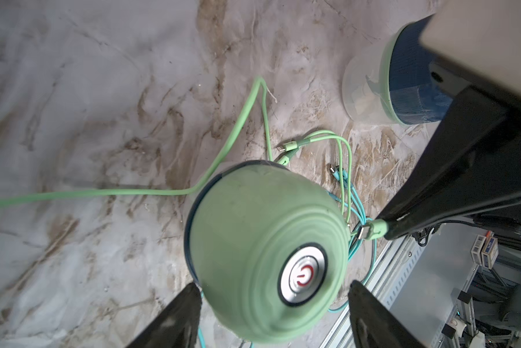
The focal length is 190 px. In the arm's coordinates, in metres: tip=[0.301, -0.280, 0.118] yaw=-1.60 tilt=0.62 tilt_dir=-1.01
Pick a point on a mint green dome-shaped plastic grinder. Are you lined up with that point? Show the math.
Mint green dome-shaped plastic grinder: at (267, 233)
Spot straight below the gripper: (274, 291)
Offset right in the image ≈ -0.008 m
Offset up in the image ≈ 0.032 m
Image right, in the arm's axes = (cos(yaw), sin(yaw)) = (cos(-1.60), sin(-1.60)) = (-0.029, -1.000)
Image up, in the arm's axes = (-sin(yaw), cos(yaw)) = (1.000, -0.029)
Move = offset right × image right + offset up × image up = -0.008 × (-0.029, -1.000) + 0.032 × (1.000, -0.029) = (0.032, 0.007) m
Goal = tip + move = (0.301, -0.280) + (0.032, 0.007) = (0.333, -0.273) m
Distance to move = √(0.032² + 0.007²) = 0.033 m
Lined up (within 0.02 m)? 0.033 ≥ 0.02, so no
